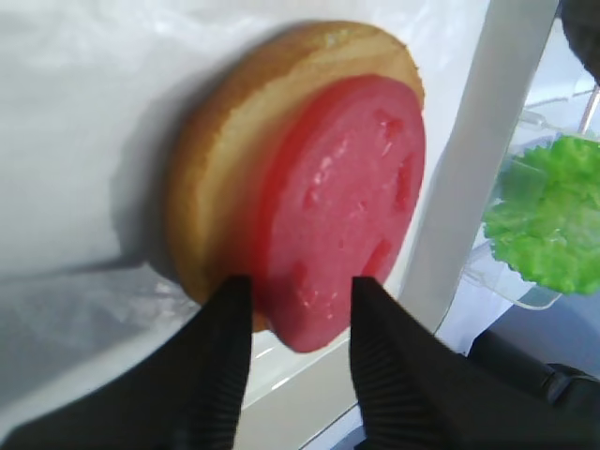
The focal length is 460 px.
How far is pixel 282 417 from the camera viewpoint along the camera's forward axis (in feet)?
0.65

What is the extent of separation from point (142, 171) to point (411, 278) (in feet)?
0.59

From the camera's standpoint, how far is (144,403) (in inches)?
2.46

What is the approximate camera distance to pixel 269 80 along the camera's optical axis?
10.5 centimetres

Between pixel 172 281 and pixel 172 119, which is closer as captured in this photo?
pixel 172 119

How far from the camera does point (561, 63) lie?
279 mm

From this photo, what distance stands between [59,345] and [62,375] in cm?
1.1

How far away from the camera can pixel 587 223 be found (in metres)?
0.26

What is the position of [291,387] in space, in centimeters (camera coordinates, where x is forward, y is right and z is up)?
(20.9, -0.5, -8.3)

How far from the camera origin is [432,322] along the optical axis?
25.4 centimetres

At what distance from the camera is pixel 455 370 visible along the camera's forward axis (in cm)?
7.4

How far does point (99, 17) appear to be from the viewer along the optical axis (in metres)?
0.09

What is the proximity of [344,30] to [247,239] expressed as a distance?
0.192ft

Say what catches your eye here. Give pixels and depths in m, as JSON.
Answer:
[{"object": "tomato slice", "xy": [343, 206], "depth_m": 0.128}]

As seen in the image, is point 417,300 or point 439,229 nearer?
point 439,229

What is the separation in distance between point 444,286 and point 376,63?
15.5 cm

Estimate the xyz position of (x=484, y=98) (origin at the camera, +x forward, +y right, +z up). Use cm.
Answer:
(20.0, 7.9, 4.5)

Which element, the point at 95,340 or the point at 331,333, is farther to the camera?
the point at 331,333
